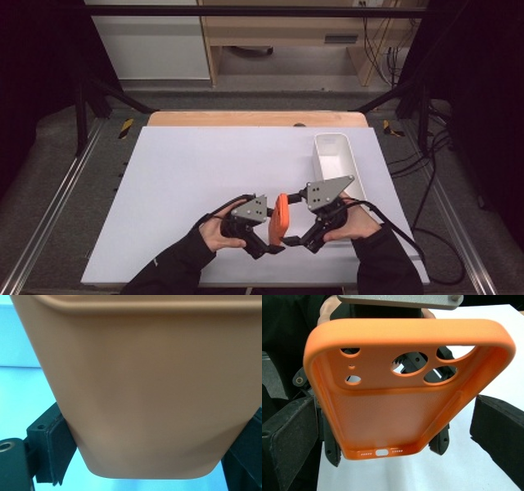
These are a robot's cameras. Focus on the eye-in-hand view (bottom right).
- the case at (398, 405) / the spot at (340, 391) distance (centimetres): 3.0
- Euclidean the spot at (290, 342)–the spot at (355, 375) (centimetres): 27.6
- far object the spot at (355, 375) vs the case at (398, 405): case at (398, 405)
- nearest to cam (the spot at (422, 402)|the spot at (290, 342)): spot at (422, 402)
- estimated depth of the spot at (340, 391) (centimetres): 7.4
- the spot at (399, 314) camera distance (centimetres): 12.8
- distance camera to the spot at (340, 414) (centimetres): 8.9
- viewer distance to the spot at (419, 431) (centimetres): 13.6
